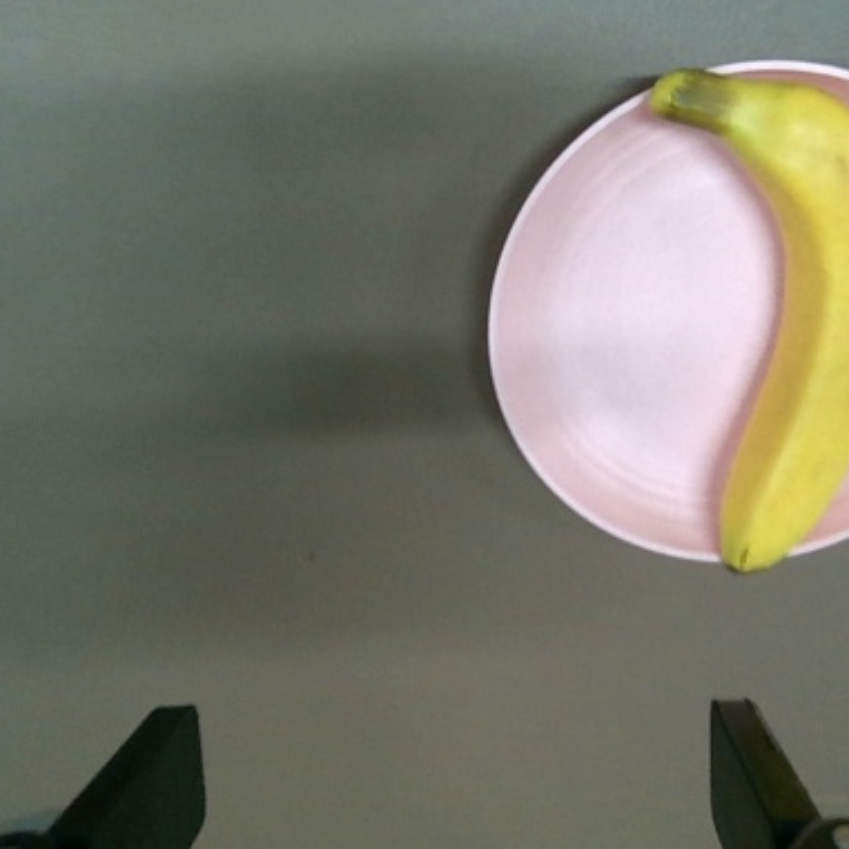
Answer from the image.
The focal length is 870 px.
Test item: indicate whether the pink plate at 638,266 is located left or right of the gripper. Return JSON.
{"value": "right"}
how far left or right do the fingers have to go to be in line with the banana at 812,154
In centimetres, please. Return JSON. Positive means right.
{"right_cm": 11.0}
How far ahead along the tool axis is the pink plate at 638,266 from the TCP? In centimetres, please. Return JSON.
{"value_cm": 18.2}
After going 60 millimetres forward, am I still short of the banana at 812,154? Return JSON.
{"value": true}
